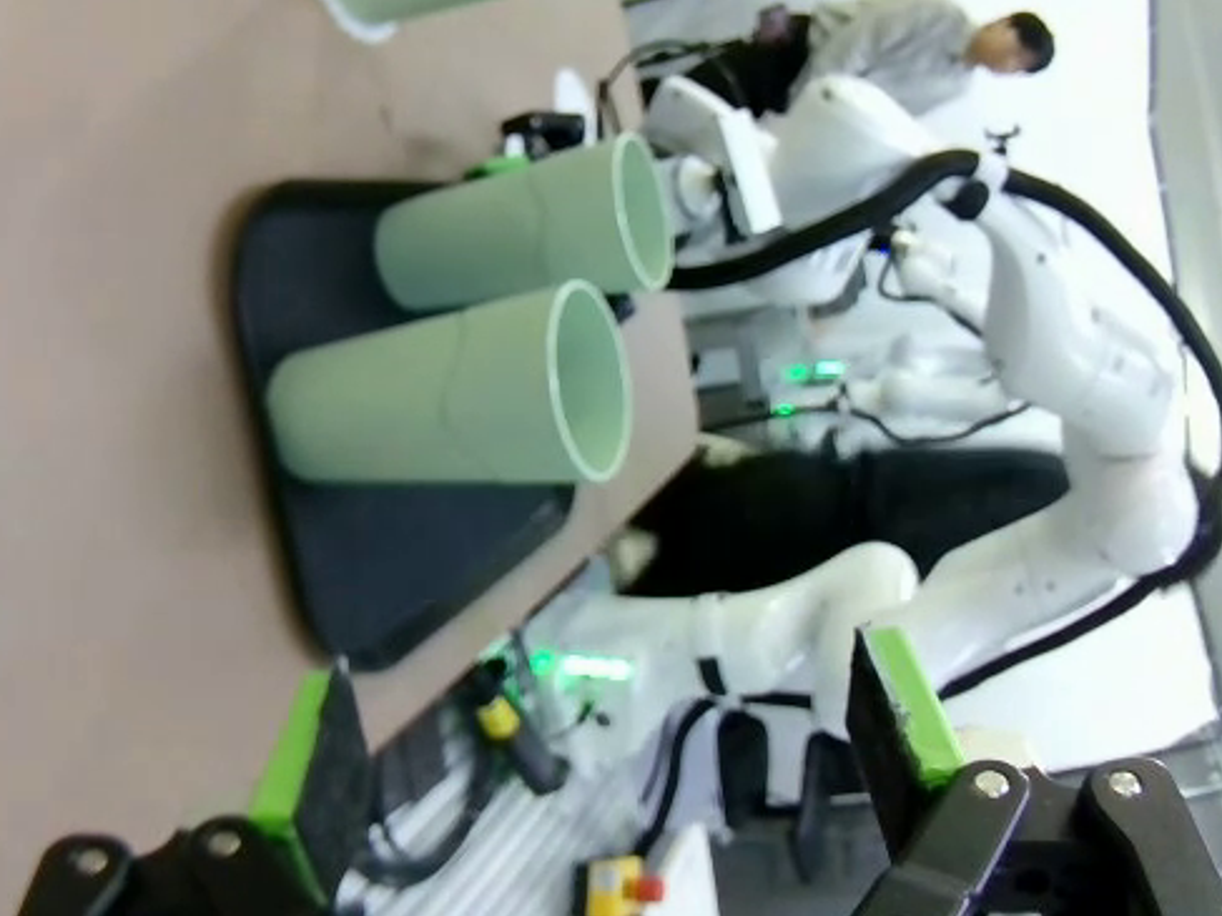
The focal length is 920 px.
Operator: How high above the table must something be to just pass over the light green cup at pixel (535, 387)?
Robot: ~0.161m.
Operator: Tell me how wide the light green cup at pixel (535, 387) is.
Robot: ~0.072m.
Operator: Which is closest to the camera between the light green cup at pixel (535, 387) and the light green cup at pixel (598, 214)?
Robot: The light green cup at pixel (535, 387).
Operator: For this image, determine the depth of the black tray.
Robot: ~0.494m.
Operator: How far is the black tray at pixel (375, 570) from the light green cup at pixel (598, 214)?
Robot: ~0.230m.
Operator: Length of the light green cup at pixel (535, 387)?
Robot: ~0.171m.
